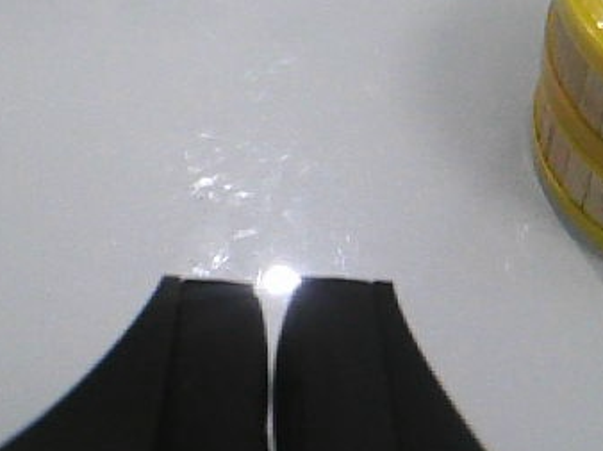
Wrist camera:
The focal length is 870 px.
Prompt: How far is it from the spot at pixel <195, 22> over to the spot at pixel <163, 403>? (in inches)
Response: 21.9 inches

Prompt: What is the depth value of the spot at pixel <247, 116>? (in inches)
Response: 22.0 inches

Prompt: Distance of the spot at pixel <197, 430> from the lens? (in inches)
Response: 3.4 inches

